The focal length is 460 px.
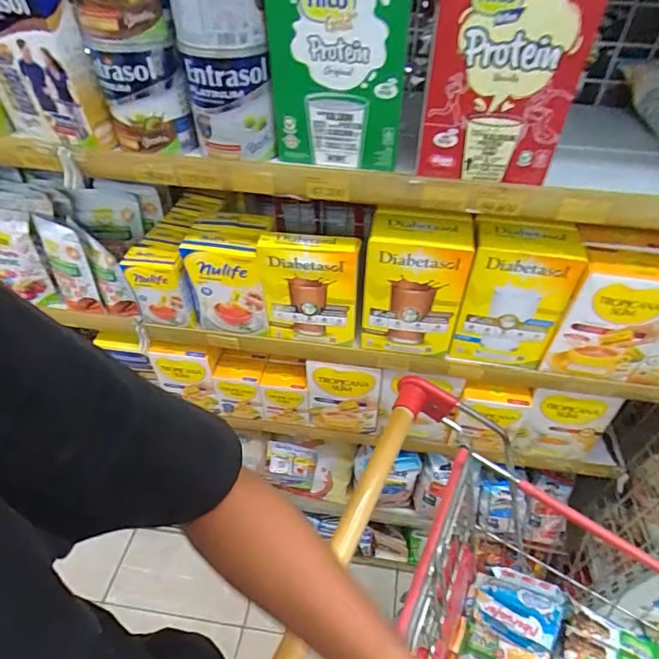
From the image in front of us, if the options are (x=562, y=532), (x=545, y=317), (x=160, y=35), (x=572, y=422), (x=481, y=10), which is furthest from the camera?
(x=562, y=532)

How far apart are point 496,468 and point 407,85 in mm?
612

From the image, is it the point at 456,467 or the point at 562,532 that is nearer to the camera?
the point at 456,467

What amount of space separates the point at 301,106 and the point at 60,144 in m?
0.31

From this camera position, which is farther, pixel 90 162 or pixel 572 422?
pixel 572 422

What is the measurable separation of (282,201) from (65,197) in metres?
0.40

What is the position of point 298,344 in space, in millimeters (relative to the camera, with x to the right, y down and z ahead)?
(-50, 26, 751)

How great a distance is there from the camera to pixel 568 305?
61.6 centimetres

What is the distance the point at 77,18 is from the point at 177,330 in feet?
1.43

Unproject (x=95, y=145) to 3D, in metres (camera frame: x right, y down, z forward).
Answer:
(-0.281, -0.221, 0.571)

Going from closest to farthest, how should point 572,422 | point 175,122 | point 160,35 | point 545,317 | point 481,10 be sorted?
1. point 481,10
2. point 160,35
3. point 175,122
4. point 545,317
5. point 572,422

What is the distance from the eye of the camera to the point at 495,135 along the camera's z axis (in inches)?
18.88

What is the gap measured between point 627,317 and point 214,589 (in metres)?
1.25

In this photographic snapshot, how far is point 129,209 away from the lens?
80.2cm

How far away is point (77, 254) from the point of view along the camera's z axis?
729mm

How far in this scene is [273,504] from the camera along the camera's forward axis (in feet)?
1.15

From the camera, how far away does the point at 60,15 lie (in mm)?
489

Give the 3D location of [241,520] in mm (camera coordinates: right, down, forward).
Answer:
(-66, 144, 343)

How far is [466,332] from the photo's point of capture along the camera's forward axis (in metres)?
0.69

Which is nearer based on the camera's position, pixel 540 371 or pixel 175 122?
pixel 175 122

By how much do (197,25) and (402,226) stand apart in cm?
31.4

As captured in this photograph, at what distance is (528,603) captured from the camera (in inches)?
28.17

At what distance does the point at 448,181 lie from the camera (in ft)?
1.70
